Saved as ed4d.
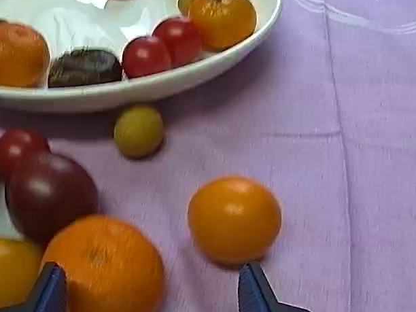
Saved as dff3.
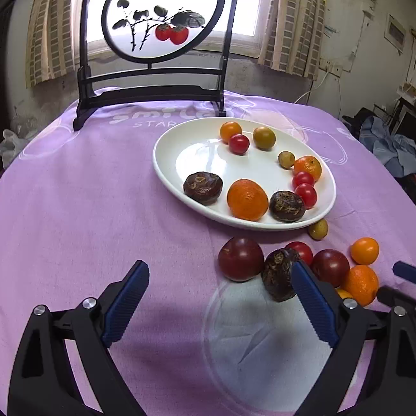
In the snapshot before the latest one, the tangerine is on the left.
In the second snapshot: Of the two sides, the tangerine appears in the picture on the right.
